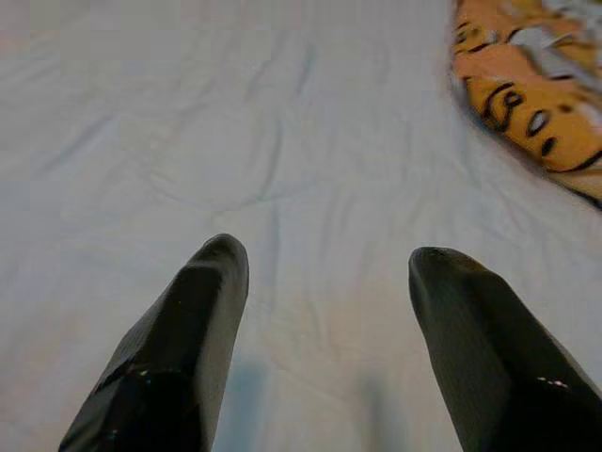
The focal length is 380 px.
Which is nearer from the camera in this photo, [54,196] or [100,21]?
[54,196]

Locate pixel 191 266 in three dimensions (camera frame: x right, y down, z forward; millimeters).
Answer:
(-23, 8, 80)

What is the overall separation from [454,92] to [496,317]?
0.369 metres

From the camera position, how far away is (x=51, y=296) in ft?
0.623

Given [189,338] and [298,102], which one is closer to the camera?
[189,338]

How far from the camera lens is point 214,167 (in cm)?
26.1

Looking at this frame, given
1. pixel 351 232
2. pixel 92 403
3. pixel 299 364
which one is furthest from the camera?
pixel 351 232

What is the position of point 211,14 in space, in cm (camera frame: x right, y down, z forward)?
(-9.4, -22.1, 39.9)

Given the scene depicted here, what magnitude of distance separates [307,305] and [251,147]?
0.422 feet

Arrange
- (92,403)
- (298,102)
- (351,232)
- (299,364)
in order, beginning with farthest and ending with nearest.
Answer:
1. (298,102)
2. (351,232)
3. (299,364)
4. (92,403)

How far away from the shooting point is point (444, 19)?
1.634 ft

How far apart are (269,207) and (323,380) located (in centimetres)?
11.0

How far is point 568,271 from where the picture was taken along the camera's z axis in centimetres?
25.5

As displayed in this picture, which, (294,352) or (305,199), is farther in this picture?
(305,199)

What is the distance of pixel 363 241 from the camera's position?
24.4 centimetres

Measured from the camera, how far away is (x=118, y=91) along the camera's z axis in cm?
29.0

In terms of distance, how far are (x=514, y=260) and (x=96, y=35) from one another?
0.380 meters

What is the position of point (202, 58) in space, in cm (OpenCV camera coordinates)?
(-8.8, -15.0, 34.3)

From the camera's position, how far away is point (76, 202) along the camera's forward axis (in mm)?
223

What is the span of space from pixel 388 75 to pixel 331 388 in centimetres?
31.1

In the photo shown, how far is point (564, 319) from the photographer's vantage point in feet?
0.754

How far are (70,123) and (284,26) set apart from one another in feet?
0.835

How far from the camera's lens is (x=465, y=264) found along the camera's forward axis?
0.281ft
